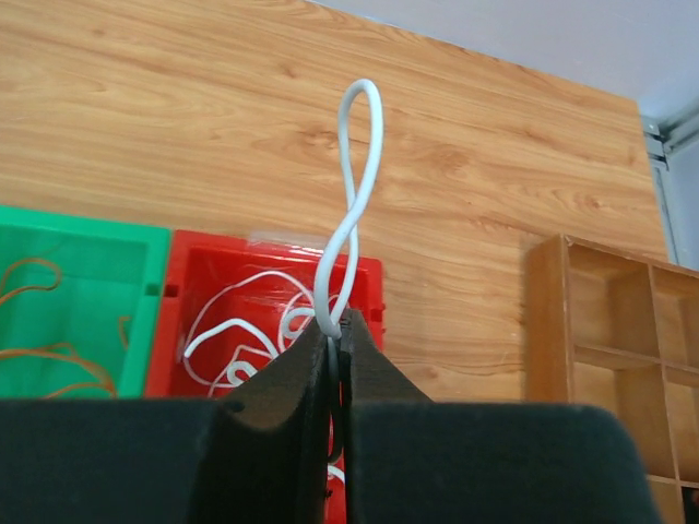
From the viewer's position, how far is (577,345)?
0.340 metres

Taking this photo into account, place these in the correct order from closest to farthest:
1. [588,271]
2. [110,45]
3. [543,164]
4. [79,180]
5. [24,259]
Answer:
[24,259] → [79,180] → [110,45] → [588,271] → [543,164]

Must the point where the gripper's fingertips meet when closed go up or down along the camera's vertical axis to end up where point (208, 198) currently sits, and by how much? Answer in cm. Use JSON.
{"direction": "up", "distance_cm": 6.6}

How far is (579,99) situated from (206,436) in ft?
1.866

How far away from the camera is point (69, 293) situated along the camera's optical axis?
0.298 metres

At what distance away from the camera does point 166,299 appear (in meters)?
0.240

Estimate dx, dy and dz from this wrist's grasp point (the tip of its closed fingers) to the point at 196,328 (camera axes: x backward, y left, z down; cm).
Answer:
(-15.9, 9.7, 2.4)

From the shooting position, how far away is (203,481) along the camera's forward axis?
0.112 ft

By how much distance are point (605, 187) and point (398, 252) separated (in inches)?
9.85

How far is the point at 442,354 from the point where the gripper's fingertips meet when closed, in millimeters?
227

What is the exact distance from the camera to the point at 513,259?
1.334ft

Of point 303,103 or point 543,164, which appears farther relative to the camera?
point 543,164

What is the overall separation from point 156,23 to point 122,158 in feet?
0.428

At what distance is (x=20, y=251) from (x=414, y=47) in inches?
14.84

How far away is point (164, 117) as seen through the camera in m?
0.360

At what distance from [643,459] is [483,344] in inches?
5.70

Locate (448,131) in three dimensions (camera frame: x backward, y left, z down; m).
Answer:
(-0.435, -0.093, -0.122)

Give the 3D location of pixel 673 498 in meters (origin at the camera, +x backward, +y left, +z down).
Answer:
(-0.320, -0.226, 0.165)

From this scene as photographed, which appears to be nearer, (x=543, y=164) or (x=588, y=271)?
(x=588, y=271)

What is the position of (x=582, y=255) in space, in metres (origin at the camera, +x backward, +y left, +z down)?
(-0.387, -0.195, -0.005)

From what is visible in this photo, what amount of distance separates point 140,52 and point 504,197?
330mm

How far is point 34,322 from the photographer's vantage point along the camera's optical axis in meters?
0.288

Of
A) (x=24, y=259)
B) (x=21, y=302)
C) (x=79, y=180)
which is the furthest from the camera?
(x=79, y=180)

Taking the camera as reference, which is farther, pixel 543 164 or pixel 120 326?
pixel 543 164

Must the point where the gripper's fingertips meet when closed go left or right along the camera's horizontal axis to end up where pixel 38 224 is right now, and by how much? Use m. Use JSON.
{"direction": "left", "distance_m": 0.152}

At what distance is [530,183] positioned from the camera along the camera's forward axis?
1.449 feet

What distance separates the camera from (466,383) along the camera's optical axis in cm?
35.5
